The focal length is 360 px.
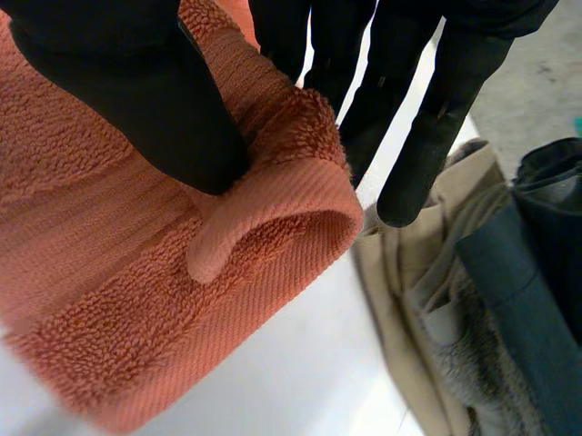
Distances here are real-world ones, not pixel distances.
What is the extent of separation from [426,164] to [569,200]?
0.362ft

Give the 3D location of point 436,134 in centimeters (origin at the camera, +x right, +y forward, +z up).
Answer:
(5.3, 12.8, 2.9)

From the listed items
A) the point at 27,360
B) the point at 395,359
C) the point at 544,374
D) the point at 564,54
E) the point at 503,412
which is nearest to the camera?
the point at 27,360

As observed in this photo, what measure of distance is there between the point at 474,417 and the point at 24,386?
0.794 ft

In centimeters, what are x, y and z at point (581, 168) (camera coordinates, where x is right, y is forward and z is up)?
(16.0, 19.4, 2.5)

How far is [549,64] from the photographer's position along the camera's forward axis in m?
0.479

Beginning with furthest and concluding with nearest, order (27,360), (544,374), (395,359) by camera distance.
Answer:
(395,359)
(544,374)
(27,360)

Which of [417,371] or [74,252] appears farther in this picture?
[417,371]

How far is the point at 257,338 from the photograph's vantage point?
7.00 inches

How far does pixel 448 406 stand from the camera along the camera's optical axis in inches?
8.79

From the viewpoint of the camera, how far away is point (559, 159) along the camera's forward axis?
24.6cm

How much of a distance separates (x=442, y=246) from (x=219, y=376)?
6.01 inches

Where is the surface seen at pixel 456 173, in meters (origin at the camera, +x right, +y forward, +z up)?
(0.134, 0.284, 0.033)

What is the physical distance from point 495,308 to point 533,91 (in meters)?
0.479

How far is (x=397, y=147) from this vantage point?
340 millimetres

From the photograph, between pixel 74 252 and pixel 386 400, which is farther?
pixel 386 400

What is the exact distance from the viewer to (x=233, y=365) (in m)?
0.165

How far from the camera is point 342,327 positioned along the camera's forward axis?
220 millimetres

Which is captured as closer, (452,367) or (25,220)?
(25,220)

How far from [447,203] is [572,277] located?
0.113m

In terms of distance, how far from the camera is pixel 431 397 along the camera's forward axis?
0.746 ft

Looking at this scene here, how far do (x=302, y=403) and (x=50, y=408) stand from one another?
11.4cm

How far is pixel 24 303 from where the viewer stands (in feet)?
0.382
